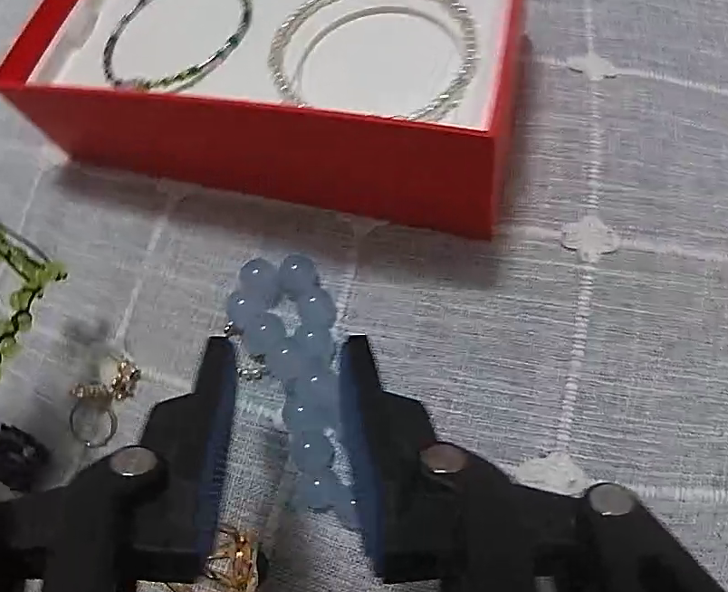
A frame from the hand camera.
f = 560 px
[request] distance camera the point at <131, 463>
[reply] 76 millimetres
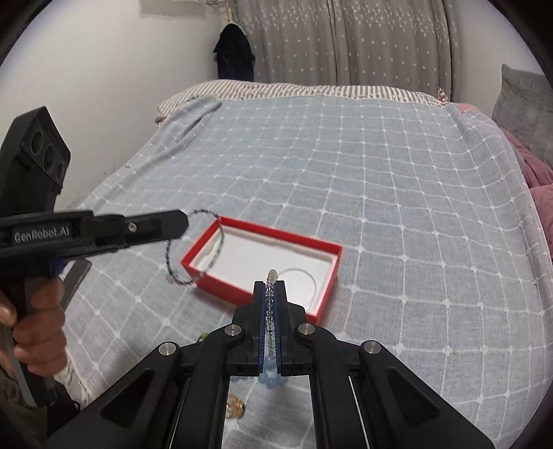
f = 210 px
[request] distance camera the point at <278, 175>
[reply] 483 millimetres
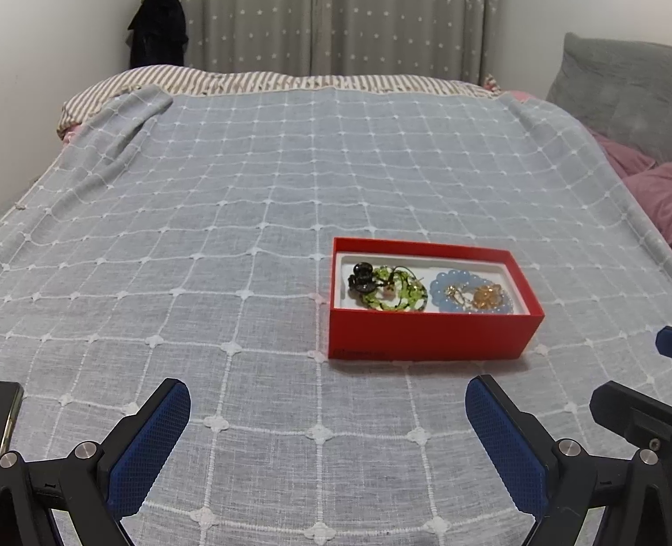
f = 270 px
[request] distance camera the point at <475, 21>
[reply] 1653 millimetres
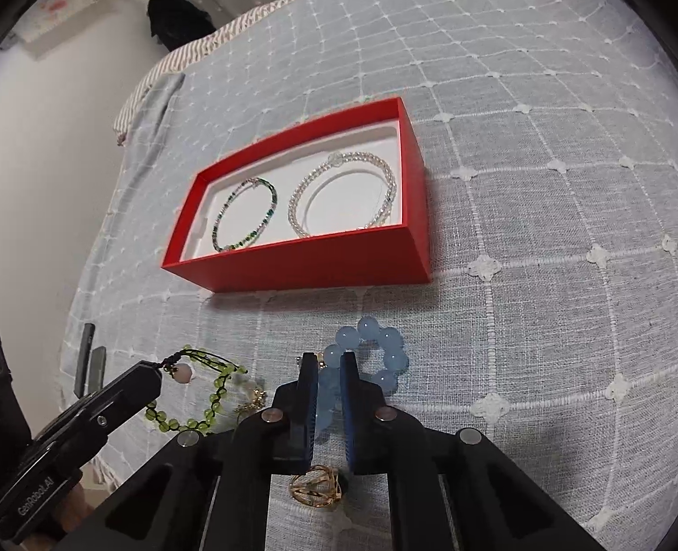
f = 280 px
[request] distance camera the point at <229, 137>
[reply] 363 millimetres
